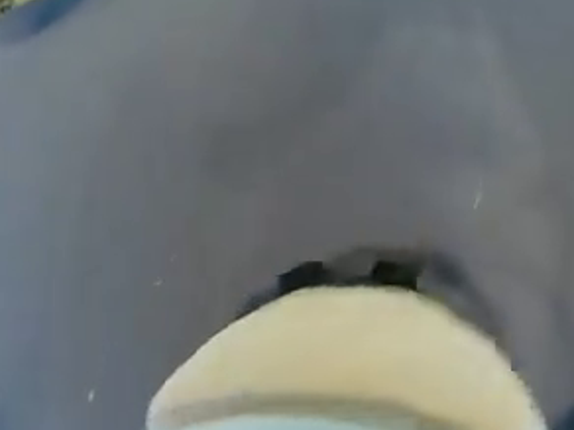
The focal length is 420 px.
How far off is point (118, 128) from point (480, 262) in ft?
0.598

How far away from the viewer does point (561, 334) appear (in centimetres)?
13.0

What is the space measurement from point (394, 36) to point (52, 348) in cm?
22.4

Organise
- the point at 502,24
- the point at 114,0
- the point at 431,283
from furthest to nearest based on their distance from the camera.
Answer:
the point at 114,0 → the point at 502,24 → the point at 431,283

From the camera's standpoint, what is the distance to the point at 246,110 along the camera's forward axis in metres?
0.190

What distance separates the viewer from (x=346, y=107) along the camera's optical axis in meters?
0.181

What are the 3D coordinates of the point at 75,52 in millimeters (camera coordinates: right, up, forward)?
(-143, 109, 236)

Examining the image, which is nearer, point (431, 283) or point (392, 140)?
point (431, 283)

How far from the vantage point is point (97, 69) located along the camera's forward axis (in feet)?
0.733

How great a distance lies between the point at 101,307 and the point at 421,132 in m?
0.159

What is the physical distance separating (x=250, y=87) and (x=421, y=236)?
0.107 m

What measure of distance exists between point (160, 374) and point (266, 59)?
15.3cm

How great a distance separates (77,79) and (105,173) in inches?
3.20

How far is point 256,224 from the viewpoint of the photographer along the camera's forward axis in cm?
16.8

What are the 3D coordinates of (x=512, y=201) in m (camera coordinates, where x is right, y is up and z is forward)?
(0.092, 0.007, 0.153)

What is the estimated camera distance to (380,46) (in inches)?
7.59

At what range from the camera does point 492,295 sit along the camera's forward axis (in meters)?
0.141

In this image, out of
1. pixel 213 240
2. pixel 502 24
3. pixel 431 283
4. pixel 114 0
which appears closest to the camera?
pixel 431 283

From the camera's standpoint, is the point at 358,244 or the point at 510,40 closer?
the point at 358,244

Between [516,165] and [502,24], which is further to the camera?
[502,24]

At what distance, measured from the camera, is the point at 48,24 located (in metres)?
0.261

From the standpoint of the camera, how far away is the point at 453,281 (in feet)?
0.478

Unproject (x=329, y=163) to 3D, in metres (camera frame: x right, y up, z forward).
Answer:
(0.017, 0.021, 0.172)
